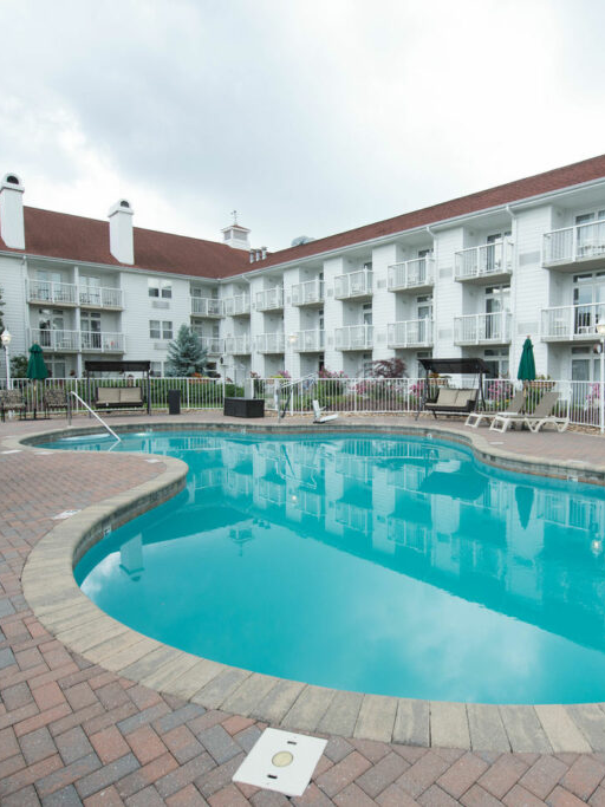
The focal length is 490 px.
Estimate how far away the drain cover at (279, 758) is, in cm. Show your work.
Opposite edges: (232, 780), (326, 741)
Actual size ~ 37.3 cm
Apparent size = sqrt((326 - 232)**2 + (780 - 741)**2) = 102 px
Distance = focal length * actual size / apparent size = 490 * 37.3 / 102 = 179.2 cm
